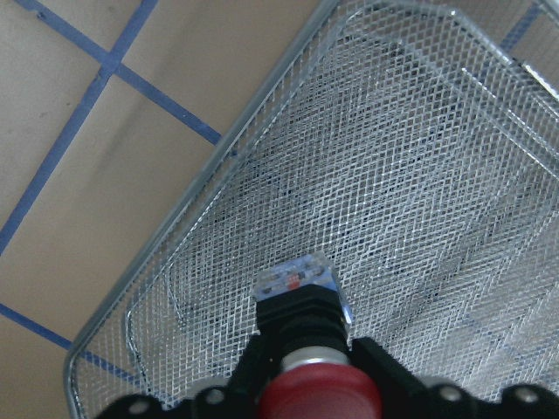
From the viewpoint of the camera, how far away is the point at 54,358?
0.38 m

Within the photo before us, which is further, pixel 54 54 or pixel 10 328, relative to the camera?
pixel 10 328

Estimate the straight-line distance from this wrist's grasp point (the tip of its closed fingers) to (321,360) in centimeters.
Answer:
3.2

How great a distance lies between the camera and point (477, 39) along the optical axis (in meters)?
0.20

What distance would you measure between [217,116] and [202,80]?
1.13 inches

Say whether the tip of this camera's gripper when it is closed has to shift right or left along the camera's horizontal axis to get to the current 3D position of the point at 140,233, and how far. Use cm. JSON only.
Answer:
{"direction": "left", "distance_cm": 13.2}

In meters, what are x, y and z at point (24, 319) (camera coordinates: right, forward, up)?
(-0.232, 0.364, -0.100)

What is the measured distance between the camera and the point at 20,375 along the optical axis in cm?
38.2

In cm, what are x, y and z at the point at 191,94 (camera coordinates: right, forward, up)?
(-6.9, 31.3, 8.9)

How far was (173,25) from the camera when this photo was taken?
298mm

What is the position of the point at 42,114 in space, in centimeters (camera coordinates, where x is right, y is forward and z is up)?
(-18.4, 31.2, 7.3)

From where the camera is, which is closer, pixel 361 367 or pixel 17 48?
pixel 361 367

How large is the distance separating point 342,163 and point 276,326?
159 millimetres

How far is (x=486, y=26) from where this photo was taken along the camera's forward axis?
1.013ft

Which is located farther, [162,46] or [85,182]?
[85,182]

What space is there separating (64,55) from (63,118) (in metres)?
0.05

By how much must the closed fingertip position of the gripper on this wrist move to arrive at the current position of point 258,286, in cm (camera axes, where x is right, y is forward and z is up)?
(-2.3, 3.2, 2.1)

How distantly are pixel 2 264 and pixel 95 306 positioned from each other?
8.5 centimetres

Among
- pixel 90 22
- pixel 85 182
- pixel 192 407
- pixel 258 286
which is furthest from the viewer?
pixel 85 182

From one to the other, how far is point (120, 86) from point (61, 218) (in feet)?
0.40

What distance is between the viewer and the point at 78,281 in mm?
356

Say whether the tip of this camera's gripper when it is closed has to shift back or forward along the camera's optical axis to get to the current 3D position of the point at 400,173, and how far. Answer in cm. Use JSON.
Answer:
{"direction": "forward", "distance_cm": 12.1}

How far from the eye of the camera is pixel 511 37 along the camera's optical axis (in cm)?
31.2

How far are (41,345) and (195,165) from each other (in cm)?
22.5

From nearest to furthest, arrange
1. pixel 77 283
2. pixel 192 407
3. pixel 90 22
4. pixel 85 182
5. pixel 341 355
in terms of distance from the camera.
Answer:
pixel 192 407 → pixel 341 355 → pixel 90 22 → pixel 85 182 → pixel 77 283

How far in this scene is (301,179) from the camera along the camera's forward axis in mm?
303

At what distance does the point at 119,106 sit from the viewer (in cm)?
31.3
